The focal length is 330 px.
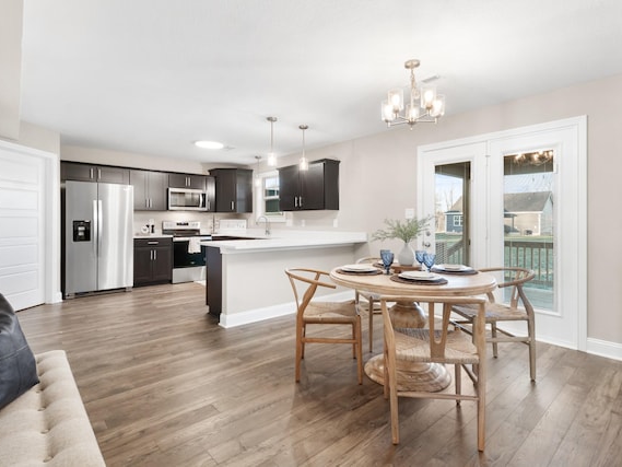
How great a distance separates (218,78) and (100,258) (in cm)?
362

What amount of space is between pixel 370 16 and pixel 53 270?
4.79 meters

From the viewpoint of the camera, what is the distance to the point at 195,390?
218 cm

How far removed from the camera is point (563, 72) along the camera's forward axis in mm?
2715

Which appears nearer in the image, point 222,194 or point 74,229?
point 74,229

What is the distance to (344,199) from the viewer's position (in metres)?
4.99

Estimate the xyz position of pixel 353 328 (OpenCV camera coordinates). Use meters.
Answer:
(0.31, 0.70, 2.47)

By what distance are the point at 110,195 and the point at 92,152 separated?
1.02 metres

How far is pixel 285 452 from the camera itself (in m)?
1.61

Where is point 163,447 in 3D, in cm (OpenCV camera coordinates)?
(-73, 105, 164)

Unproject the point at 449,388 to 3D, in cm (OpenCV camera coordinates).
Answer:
(92, 102, 222)

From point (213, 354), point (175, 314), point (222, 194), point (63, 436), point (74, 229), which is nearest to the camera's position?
point (63, 436)

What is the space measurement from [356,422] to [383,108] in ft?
6.66

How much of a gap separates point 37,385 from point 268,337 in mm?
2023

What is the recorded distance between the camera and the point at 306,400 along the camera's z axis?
6.81 ft

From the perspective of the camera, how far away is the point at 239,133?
452 cm

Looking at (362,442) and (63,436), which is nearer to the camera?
(63,436)

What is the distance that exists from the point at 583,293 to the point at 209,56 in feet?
11.9

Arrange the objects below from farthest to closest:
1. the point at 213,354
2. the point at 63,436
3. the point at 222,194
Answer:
the point at 222,194
the point at 213,354
the point at 63,436

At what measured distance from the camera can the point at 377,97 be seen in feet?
10.6

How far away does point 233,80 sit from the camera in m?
2.84

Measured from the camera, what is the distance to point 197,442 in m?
1.68
